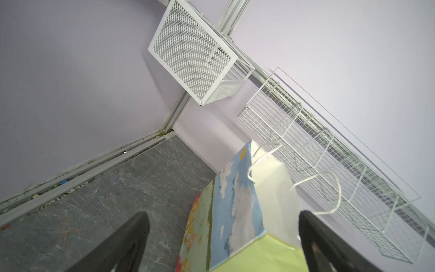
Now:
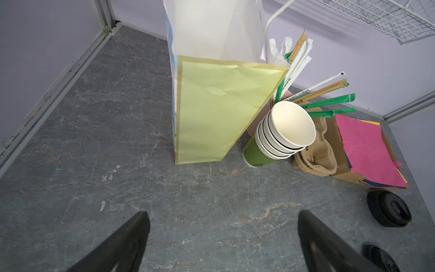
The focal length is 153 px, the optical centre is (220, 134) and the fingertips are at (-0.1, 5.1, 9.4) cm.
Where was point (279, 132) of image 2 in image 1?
out of view
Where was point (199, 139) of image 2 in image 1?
out of view
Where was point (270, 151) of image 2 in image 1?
out of view
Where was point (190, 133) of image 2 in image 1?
out of view
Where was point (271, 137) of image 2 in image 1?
out of view
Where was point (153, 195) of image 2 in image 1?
out of view
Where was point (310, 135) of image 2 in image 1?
out of view
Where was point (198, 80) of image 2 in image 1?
[265, 246]
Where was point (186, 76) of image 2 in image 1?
[260, 241]
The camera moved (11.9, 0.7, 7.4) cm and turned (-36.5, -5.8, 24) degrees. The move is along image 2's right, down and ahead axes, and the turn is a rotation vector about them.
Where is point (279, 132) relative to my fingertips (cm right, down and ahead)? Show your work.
Same point in image 1: out of view, so can't triangulate
Estimated depth ≈ 25.0 cm
Right of the camera = (x − centre x) × depth / focal length = (279 − 220) × 25.0 / 153 = 9.6 cm
Down from the camera = (y − centre y) × depth / focal length = (132 − 134) × 25.0 / 153 = -0.3 cm
Offset = (right, down, depth) − fingertips = (9.6, -0.3, 25.0) − (-0.1, 5.1, 9.4) = (9.7, -5.4, 15.6) cm
Between the fingers? no
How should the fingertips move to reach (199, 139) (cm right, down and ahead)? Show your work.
Same point in image 1: out of view, so can't triangulate
Estimated depth ≈ 24.6 cm
Right of the camera = (x − centre x) × depth / focal length = (199 − 220) × 24.6 / 153 = -3.4 cm
Down from the camera = (y − centre y) × depth / focal length = (139 − 134) × 24.6 / 153 = 0.8 cm
Offset = (right, down, depth) − fingertips = (-3.4, 0.8, 24.6) − (-0.1, 5.1, 9.4) = (-3.3, -4.3, 15.2) cm
Between the fingers? no
